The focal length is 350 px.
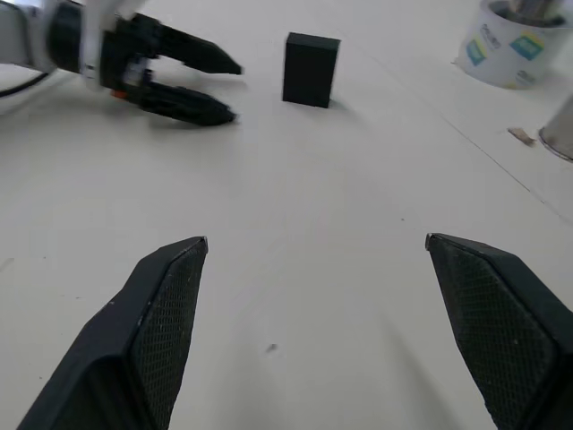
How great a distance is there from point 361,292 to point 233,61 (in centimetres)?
24.1

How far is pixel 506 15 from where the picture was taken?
355 mm

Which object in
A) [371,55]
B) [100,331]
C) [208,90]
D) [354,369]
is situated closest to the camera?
[100,331]

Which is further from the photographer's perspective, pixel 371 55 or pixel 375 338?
pixel 371 55

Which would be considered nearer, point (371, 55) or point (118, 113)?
point (118, 113)

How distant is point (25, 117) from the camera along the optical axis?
0.28 meters

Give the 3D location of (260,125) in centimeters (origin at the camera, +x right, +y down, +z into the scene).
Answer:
(-1.8, -7.4, 29.7)

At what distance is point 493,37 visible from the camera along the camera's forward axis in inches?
14.01

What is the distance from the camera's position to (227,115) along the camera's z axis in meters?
0.28

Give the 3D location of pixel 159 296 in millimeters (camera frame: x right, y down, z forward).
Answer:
(-23, 16, 68)

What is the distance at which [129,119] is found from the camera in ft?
0.93

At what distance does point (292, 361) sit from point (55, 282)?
0.426 ft

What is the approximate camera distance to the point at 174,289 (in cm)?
7.6

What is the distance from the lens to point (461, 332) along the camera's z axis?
0.09 m

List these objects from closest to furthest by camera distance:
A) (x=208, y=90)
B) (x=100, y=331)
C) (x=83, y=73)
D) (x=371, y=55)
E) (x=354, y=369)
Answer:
(x=100, y=331) < (x=354, y=369) < (x=83, y=73) < (x=208, y=90) < (x=371, y=55)

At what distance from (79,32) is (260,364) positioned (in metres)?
0.25

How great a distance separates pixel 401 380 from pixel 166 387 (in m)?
0.12

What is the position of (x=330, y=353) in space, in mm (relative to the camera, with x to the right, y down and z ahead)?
(23, 65, 166)

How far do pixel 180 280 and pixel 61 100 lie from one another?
289 mm

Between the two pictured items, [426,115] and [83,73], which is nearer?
[83,73]

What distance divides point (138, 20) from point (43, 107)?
0.11 metres

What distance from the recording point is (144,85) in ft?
0.84

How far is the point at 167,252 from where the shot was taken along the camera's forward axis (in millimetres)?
84
